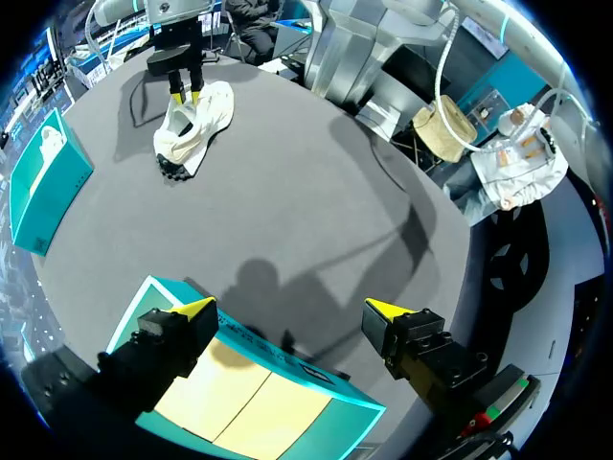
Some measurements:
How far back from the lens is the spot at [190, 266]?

319 mm.

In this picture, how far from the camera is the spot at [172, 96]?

279 mm.

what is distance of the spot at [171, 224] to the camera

330 mm.

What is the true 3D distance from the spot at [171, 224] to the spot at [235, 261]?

145 mm.

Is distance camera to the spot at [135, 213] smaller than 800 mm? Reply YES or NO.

YES.

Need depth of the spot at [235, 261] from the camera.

344 mm.

